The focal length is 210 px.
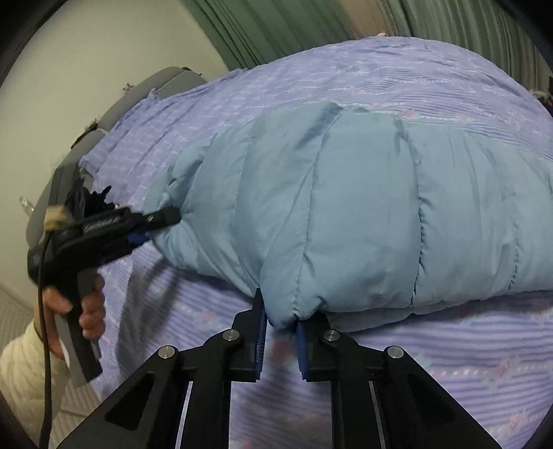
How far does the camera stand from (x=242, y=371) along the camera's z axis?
0.064 meters

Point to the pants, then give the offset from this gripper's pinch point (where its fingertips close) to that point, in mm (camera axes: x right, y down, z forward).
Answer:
(363,207), offset (36, -50, -39)

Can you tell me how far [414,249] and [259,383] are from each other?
14.0 centimetres

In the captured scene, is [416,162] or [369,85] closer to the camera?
[416,162]

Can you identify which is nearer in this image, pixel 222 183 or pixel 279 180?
pixel 279 180

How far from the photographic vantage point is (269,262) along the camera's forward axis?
0.103m

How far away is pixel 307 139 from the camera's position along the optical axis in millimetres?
113

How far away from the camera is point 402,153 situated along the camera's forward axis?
0.303 ft

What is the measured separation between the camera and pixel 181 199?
19.2 cm

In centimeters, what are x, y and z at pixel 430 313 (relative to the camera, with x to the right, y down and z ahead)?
(10.3, 5.2, 11.3)

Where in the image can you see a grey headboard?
(114,107)

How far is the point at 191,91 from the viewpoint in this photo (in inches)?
39.56

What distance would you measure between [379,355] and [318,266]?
0.045 meters

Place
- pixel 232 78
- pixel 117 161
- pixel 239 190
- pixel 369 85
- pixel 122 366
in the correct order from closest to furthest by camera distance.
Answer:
1. pixel 239 190
2. pixel 122 366
3. pixel 369 85
4. pixel 117 161
5. pixel 232 78

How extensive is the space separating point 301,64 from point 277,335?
73.8cm

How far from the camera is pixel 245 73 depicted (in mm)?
980

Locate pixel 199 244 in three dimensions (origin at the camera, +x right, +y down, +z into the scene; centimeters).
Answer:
(-6.6, 0.6, 16.9)

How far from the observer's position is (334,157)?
0.334 ft

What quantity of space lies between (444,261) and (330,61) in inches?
26.39
